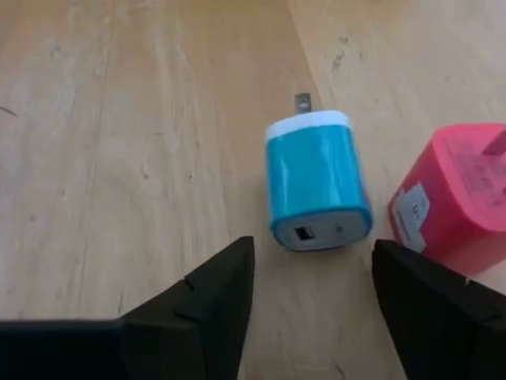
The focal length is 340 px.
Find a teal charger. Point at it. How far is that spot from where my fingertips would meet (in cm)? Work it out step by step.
Where the fingertips would meet: at (312, 249), depth ≈ 10.9 cm
Teal charger: at (316, 182), depth ≈ 9.3 cm
Ahead = object depth - fingertip depth = 9.3 - 10.9 = -1.6 cm
Right of the fingertips ≈ 0.0 cm
Down from the fingertips ≈ -2.1 cm
Straight-line distance = sqrt(ahead^2 + right^2 + down^2) = sqrt((-1.6)^2 + 0.0^2 + (-2.1)^2) = 2.6 cm
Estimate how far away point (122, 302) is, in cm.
10.1
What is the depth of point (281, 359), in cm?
9.7
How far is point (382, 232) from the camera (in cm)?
12.0
